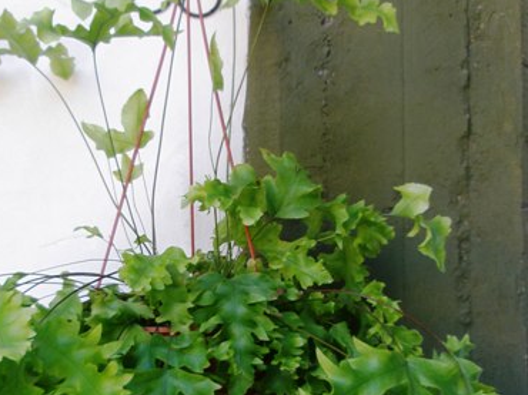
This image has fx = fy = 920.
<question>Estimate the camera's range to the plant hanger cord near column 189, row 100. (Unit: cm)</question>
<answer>Around 112.8 centimetres.</answer>
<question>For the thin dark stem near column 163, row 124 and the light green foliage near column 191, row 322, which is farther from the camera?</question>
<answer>The thin dark stem sits farther back.</answer>
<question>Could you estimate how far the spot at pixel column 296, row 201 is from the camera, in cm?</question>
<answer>Roughly 96.0 centimetres from the viewpoint.</answer>
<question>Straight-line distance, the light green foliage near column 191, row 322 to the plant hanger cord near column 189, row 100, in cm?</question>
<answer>Around 32.5 centimetres, point to point.</answer>
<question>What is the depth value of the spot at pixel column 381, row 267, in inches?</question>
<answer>Estimated at 44.2 inches.</answer>
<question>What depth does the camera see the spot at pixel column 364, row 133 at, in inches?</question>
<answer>About 45.0 inches from the camera.</answer>
